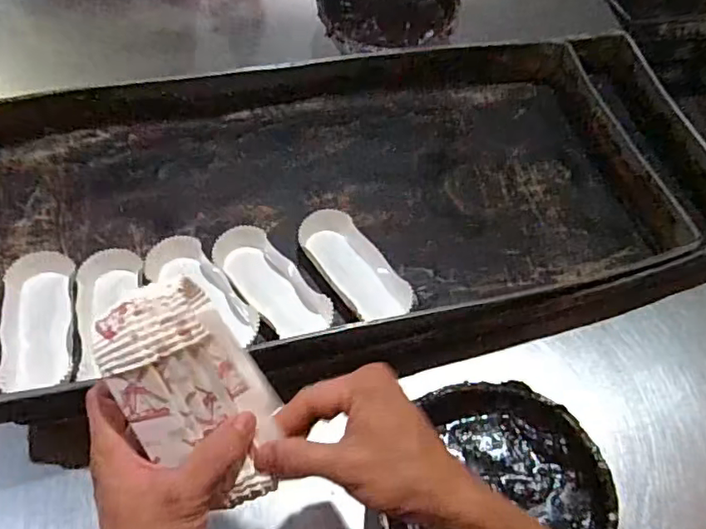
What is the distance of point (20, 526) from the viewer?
0.564 meters

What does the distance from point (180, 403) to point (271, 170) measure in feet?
1.420

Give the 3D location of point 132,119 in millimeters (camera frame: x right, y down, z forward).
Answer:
(-281, -186, 758)

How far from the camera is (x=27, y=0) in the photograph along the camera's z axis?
1010 mm

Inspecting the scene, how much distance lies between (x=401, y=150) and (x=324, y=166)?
0.362 ft

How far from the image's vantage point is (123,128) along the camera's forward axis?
75.4 centimetres

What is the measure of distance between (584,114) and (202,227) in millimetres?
515

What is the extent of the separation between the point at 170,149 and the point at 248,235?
7.20 inches

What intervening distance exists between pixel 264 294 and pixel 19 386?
24.7cm

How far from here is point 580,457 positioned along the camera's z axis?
524 mm

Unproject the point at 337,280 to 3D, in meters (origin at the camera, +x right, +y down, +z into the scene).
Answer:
(-0.017, 0.017, 0.626)

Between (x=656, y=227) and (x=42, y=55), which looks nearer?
(x=656, y=227)

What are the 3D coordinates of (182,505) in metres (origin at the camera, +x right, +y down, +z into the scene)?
(-0.095, 0.134, 0.323)

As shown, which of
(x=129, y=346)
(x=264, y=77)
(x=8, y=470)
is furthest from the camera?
(x=264, y=77)

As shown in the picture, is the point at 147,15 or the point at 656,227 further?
the point at 147,15

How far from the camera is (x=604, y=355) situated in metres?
0.650

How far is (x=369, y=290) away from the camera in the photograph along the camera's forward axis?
24.47 inches

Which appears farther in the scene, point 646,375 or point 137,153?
point 137,153

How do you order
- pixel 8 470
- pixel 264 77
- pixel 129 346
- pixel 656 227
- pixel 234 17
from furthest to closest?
pixel 234 17 > pixel 264 77 > pixel 656 227 > pixel 8 470 > pixel 129 346

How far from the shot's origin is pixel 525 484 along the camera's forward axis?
534mm

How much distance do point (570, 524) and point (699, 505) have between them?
162mm

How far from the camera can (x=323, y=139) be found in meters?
0.770

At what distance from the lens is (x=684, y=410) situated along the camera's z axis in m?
0.612
